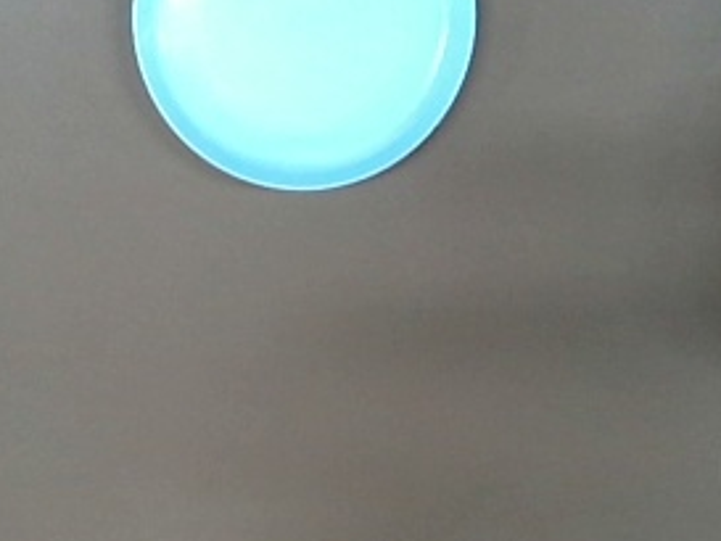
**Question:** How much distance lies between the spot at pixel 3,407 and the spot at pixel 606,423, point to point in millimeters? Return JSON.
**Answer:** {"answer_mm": 363}

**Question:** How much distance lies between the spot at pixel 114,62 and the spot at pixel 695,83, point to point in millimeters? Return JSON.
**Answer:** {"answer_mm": 327}

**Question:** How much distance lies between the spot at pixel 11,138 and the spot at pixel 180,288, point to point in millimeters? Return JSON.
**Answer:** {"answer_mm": 130}

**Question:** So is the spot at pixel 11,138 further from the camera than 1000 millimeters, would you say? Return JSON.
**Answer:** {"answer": false}

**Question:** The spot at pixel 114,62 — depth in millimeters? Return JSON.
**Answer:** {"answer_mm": 564}

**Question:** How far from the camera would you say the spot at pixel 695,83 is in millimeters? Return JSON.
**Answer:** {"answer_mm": 591}

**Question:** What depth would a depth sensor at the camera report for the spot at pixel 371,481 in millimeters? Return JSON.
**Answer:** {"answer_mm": 630}

